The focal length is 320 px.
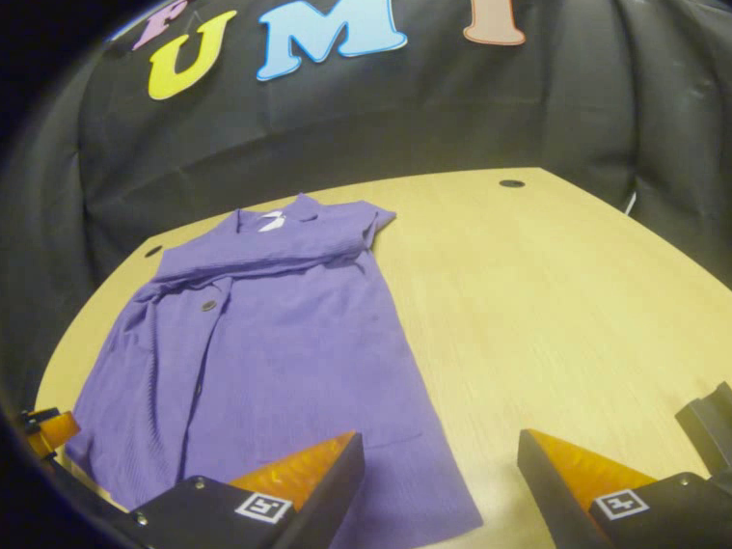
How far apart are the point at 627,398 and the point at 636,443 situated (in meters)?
0.040

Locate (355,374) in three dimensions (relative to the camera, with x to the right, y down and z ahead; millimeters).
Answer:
(-10, 82, 217)

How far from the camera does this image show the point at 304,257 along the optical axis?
1.158 feet

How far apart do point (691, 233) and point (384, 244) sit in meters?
0.635

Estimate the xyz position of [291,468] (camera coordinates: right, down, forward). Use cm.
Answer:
(-3.6, 8.6, 10.1)

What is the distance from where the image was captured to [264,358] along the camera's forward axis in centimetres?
24.9

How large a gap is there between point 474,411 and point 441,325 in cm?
9.4

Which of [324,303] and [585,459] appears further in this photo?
[324,303]

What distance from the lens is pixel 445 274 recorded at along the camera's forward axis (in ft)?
1.035

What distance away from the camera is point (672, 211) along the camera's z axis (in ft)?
1.332

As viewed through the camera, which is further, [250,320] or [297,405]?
[250,320]

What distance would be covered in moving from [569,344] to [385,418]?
156 mm

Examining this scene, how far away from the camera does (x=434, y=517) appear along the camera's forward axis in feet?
0.376

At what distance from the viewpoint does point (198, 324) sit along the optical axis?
30.1 centimetres

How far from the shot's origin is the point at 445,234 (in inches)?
15.49

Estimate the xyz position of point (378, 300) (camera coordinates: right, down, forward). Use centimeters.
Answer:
(1.1, 2.7, 28.6)

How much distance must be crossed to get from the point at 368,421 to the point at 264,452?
7.9 centimetres

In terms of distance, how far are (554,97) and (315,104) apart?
1.775 ft

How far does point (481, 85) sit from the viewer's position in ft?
1.771

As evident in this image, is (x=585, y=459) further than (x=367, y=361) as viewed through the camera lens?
No

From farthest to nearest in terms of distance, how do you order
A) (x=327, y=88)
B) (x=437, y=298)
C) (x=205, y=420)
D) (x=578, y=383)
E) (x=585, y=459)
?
(x=327, y=88)
(x=437, y=298)
(x=205, y=420)
(x=578, y=383)
(x=585, y=459)

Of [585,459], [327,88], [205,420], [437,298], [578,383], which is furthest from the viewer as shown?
[327,88]

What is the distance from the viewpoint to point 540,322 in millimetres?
227
